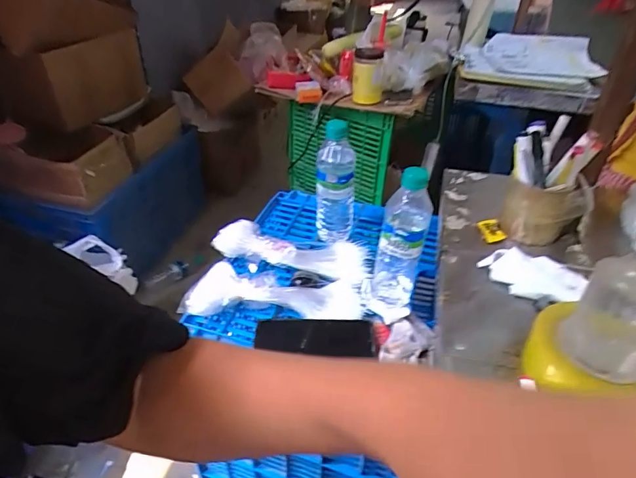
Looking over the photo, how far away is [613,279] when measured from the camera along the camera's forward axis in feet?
1.21

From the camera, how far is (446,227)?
65.6cm

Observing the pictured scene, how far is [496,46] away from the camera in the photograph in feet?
3.85

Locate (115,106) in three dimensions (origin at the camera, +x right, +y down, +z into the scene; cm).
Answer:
(-68.7, -44.7, 146.3)

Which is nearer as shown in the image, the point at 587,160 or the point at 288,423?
the point at 288,423

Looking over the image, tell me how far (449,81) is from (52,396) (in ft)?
4.34

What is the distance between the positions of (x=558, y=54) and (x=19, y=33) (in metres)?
1.56

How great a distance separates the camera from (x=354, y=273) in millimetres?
697

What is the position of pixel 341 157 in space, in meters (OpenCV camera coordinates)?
(0.039, -0.135, 0.713)

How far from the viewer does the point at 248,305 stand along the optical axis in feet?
2.12

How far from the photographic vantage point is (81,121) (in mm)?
1461

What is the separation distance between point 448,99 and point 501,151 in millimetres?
263

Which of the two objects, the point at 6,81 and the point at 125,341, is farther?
the point at 6,81

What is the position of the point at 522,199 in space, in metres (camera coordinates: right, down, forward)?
(0.283, -0.055, 0.596)

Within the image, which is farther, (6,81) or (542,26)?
(6,81)

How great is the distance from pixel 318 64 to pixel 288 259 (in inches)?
34.82

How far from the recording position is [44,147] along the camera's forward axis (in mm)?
1511

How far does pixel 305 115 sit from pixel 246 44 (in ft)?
2.39

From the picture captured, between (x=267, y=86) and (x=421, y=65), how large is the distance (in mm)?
512

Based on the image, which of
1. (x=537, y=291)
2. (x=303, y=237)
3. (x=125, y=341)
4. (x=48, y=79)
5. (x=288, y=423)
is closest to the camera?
(x=288, y=423)

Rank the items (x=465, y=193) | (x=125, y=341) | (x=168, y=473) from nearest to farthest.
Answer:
(x=125, y=341) < (x=465, y=193) < (x=168, y=473)

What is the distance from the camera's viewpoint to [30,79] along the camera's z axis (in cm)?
136.7

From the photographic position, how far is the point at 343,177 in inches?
27.71
